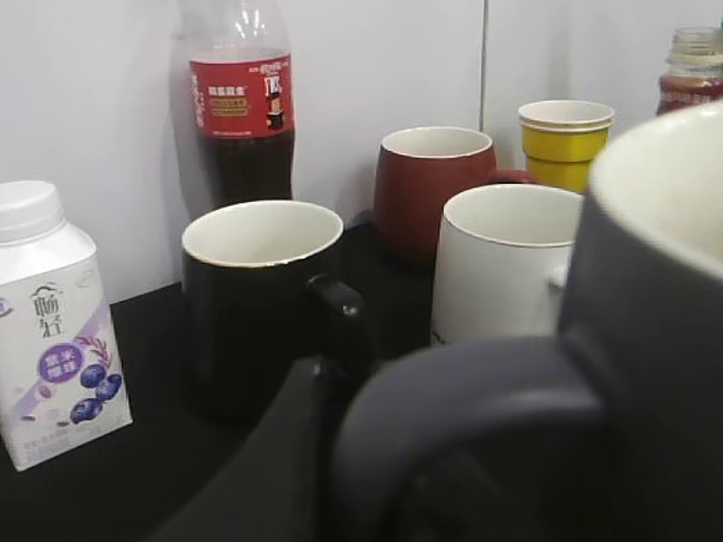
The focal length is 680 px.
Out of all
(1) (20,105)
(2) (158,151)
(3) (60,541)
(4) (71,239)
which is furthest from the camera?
(2) (158,151)

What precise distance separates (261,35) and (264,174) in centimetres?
8.4

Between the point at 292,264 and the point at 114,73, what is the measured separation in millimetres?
198

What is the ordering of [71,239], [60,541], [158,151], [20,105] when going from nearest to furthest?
[60,541] < [71,239] < [20,105] < [158,151]

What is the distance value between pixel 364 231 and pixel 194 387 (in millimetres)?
225

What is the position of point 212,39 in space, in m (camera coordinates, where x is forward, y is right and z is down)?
(0.393, -0.089, -0.137)

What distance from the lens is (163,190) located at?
17.73 inches

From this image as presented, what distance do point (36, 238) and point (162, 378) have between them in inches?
4.38

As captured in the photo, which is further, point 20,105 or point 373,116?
point 373,116

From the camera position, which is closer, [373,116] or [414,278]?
[414,278]

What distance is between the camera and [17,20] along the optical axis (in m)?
0.367

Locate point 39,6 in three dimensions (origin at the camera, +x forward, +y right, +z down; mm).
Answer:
(371, -182, -150)

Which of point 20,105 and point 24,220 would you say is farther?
point 20,105

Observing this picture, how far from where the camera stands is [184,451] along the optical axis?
317mm

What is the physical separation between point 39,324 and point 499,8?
46.8 centimetres

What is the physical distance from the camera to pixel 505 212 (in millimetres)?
383

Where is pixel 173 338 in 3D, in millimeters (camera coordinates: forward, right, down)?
(405, -112, 40)

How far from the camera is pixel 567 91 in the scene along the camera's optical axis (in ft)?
2.232

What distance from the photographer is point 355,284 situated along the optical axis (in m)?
0.460

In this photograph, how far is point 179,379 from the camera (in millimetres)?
366

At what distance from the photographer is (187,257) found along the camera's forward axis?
31.9cm

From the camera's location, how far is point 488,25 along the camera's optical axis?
58.6 centimetres
